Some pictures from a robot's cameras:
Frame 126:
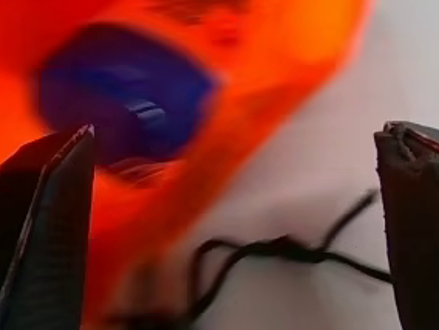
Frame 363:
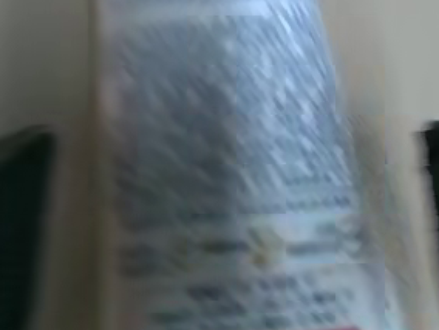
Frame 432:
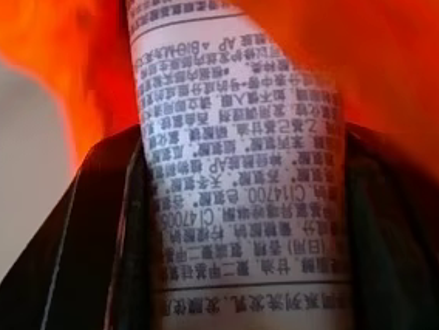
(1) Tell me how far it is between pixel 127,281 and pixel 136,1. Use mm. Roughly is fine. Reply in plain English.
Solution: Approximately 39 mm.
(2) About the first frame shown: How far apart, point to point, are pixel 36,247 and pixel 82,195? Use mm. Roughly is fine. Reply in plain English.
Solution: They're about 29 mm apart.
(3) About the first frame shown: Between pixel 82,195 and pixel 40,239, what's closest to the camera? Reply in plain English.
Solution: Pretty sure it's pixel 40,239.
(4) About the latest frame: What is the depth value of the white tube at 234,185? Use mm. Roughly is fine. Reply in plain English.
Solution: It's roughly 74 mm from the lens.
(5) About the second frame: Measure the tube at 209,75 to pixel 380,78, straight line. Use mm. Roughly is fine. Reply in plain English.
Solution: Best guess: 46 mm.
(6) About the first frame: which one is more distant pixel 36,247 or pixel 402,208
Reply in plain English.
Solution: I'd go with pixel 402,208.
